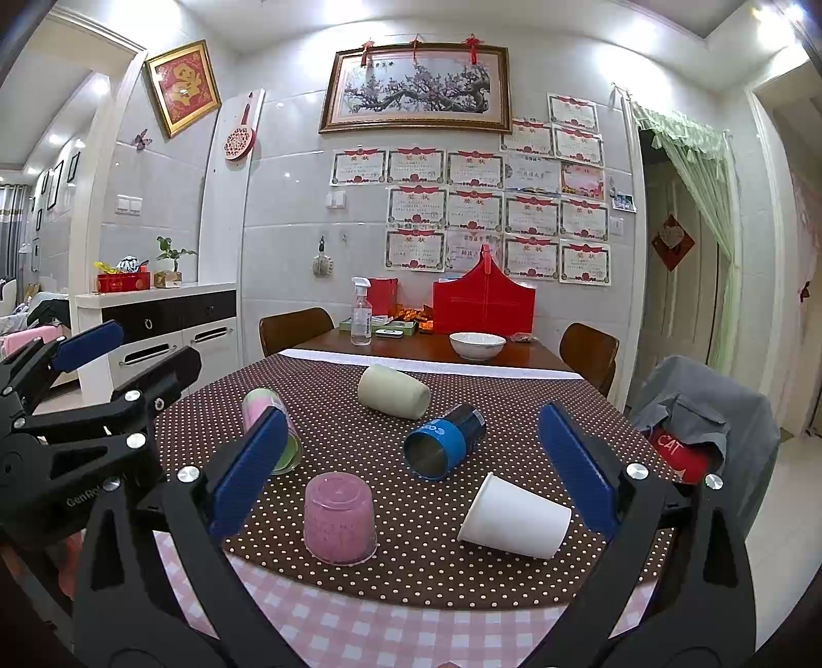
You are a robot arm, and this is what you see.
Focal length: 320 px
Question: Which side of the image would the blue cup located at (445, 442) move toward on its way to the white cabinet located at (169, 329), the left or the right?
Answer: left

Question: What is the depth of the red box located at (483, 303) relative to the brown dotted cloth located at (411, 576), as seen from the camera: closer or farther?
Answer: farther

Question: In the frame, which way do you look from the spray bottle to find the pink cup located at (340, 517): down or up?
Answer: down

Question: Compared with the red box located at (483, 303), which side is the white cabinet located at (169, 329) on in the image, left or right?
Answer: left

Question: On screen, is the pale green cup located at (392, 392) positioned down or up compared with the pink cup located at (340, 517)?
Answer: up

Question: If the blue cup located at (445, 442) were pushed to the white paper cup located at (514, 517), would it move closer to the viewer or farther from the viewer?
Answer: closer

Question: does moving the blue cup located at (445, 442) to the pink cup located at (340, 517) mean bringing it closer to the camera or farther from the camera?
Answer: closer

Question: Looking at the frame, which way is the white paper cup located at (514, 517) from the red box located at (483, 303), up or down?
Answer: down

